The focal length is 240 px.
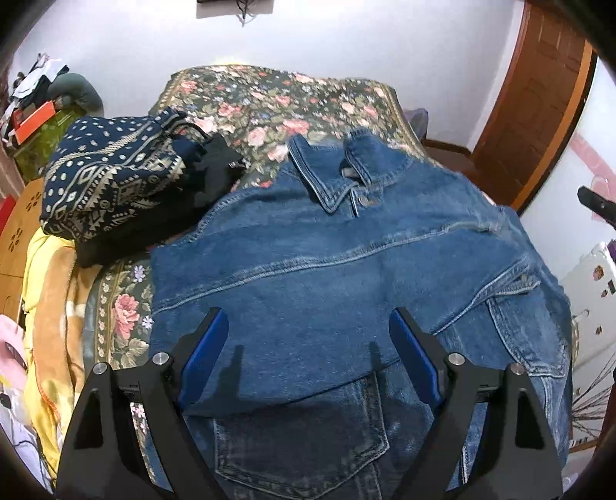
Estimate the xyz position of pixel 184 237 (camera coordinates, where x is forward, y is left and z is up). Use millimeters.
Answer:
(269, 156, 13)

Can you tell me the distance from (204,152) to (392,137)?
1.664 feet

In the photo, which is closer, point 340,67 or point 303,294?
point 303,294

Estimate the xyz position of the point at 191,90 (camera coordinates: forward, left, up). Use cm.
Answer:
(43.0, 28.5, 38.5)

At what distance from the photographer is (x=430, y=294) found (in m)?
0.173

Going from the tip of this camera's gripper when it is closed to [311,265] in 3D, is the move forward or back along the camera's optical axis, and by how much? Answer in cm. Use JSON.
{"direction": "forward", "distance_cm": 7.5}

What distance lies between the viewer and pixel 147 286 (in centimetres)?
24.2

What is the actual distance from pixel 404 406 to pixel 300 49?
5.004 feet

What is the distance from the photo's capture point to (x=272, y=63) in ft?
3.433

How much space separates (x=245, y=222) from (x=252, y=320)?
12.1 centimetres

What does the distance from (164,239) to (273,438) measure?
0.272 metres

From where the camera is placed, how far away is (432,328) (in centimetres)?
15.7

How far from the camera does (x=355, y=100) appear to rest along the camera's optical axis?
0.591 meters

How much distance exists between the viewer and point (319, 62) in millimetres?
1088

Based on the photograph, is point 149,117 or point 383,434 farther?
point 149,117

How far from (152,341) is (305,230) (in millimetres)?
193

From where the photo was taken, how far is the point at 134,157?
21.6 cm

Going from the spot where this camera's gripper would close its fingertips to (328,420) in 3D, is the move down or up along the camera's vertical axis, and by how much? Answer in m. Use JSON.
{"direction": "down", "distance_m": 0.078}

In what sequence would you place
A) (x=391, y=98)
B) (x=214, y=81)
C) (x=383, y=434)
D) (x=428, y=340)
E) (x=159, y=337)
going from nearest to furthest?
(x=428, y=340) → (x=383, y=434) → (x=159, y=337) → (x=214, y=81) → (x=391, y=98)

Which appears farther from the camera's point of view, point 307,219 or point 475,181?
point 475,181

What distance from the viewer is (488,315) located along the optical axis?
0.152m

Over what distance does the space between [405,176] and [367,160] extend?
5.4cm

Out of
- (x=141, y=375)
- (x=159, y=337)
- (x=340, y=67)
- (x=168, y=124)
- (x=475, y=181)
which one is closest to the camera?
(x=141, y=375)

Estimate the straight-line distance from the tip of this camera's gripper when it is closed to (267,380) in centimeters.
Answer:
6.3

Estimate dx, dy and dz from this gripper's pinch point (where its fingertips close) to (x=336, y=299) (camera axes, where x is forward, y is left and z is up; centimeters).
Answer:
(5.1, -2.2, -0.6)

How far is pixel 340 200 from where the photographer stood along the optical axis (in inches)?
10.16

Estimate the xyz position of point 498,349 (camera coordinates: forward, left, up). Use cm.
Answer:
(13.2, -15.4, -8.3)
